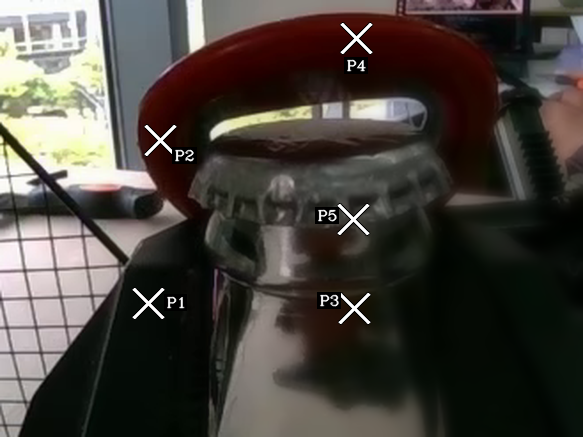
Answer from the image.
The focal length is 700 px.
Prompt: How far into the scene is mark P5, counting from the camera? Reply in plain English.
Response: The camera is 78 mm from mark P5.

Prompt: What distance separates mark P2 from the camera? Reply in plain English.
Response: It's about 86 mm away.

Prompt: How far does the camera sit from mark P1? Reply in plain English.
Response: The depth is 77 mm.

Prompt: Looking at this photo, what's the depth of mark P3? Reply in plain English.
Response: Close to 84 mm.

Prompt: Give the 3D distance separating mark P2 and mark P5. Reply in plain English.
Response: approx 26 mm

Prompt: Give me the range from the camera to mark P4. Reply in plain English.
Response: That's 77 mm.

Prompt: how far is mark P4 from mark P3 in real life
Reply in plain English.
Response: My estimate is 31 mm.

